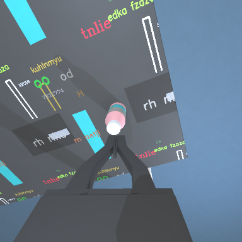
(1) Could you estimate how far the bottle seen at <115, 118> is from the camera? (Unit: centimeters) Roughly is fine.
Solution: About 29cm from the camera.
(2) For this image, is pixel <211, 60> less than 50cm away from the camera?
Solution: No.
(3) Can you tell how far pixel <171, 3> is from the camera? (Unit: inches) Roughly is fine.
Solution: Roughly 35in.
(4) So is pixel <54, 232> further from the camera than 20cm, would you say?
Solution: No.
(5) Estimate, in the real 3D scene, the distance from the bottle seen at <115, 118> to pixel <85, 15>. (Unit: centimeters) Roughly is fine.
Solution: It comes to 23cm.
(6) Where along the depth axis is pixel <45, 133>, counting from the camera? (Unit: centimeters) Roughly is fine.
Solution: Close to 44cm.
